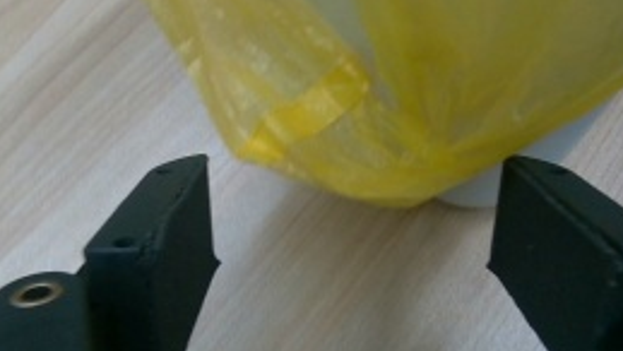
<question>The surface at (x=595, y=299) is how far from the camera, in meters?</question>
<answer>Close to 0.075 m.</answer>
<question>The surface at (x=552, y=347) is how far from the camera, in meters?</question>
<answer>Close to 0.087 m.</answer>
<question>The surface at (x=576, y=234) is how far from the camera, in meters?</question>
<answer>Close to 0.080 m.</answer>
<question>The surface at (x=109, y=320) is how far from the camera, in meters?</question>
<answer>Close to 0.073 m.</answer>
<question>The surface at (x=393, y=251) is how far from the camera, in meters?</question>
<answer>Close to 0.149 m.</answer>
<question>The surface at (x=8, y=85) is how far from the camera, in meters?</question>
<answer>Close to 0.188 m.</answer>
